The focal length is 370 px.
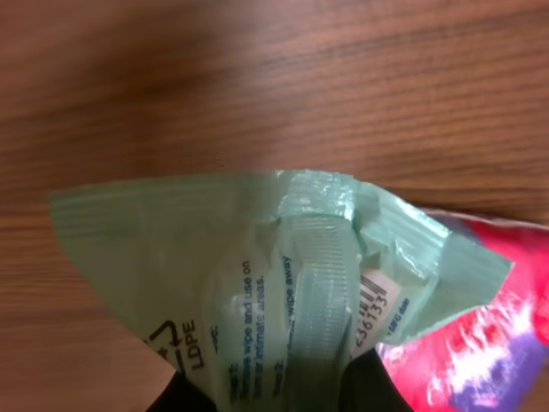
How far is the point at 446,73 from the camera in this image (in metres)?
0.209

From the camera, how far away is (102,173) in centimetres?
20.8

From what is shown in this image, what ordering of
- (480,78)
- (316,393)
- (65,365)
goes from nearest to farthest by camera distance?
(316,393) → (480,78) → (65,365)

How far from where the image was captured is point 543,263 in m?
0.200

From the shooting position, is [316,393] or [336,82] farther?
[336,82]

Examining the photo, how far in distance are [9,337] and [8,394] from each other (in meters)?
0.052

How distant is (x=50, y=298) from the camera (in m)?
0.233

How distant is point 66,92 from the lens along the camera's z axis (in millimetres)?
190

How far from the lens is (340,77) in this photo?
0.203 metres

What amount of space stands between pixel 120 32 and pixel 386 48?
13.8cm

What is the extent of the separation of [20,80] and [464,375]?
0.958ft

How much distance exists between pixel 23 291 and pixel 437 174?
26.9cm

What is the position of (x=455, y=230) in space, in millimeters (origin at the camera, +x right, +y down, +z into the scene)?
(100, 14, 205)

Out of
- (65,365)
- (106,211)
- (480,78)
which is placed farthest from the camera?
(65,365)

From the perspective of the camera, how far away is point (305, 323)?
7.1cm

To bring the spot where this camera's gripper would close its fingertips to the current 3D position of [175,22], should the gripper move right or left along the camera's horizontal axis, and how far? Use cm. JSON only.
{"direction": "left", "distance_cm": 4.7}

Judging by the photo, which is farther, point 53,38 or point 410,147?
point 410,147

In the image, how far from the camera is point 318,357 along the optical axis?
2.76 inches

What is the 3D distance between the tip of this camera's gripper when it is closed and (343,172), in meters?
0.147

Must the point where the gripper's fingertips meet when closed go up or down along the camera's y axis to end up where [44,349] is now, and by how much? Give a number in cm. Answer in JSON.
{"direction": "down", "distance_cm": 6.3}

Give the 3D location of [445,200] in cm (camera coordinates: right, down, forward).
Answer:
(11.0, -0.3, 24.0)

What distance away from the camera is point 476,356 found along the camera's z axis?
0.210 metres

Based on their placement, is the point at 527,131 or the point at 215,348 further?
the point at 527,131

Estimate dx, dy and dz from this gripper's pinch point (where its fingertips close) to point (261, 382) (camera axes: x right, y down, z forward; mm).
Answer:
(-1, -2, -28)

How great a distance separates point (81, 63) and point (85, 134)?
36 millimetres

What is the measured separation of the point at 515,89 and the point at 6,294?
0.334 metres

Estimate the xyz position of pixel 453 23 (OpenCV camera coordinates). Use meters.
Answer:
(0.096, -0.098, 0.199)
